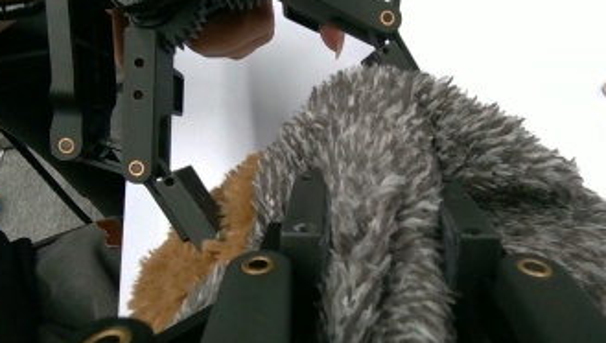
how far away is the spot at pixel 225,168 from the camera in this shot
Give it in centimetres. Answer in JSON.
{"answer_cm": 26.4}
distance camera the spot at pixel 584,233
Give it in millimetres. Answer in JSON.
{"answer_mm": 88}
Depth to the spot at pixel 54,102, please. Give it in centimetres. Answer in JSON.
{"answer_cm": 13.1}
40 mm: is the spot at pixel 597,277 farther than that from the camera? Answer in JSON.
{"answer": true}
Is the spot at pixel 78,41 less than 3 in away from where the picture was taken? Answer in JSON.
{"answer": false}
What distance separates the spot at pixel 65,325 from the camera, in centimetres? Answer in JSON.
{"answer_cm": 32.8}
